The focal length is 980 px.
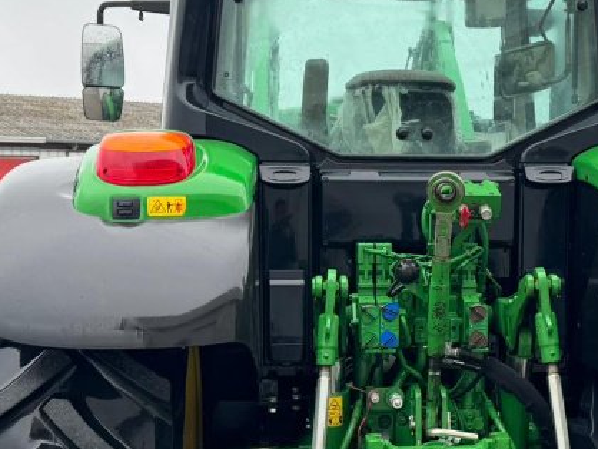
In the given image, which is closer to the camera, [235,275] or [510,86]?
[235,275]

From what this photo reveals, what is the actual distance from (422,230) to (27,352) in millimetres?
1006

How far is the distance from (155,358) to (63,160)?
75 centimetres

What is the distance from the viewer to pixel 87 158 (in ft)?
8.38

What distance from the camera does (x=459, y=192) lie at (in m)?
2.17

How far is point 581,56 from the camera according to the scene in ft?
9.18

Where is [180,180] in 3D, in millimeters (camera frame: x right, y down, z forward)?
(-269, -98, 2319)

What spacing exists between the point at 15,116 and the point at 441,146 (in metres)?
27.7

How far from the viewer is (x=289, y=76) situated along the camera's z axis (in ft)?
9.18

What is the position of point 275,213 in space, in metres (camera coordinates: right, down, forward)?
(-0.06, -0.03, 2.62)

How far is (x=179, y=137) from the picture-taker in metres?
2.40

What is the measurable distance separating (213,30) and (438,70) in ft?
2.09

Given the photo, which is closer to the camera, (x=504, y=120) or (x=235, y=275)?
(x=235, y=275)

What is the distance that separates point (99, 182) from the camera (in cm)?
234

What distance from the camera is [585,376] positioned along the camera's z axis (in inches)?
105

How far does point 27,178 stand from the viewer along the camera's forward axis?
98.9 inches

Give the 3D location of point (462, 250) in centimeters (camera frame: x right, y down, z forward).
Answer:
(41, 7, 244)

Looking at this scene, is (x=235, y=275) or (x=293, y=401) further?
(x=293, y=401)

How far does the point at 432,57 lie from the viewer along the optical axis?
9.29 feet

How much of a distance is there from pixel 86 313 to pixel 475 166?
117 centimetres

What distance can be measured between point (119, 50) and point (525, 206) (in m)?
1.52
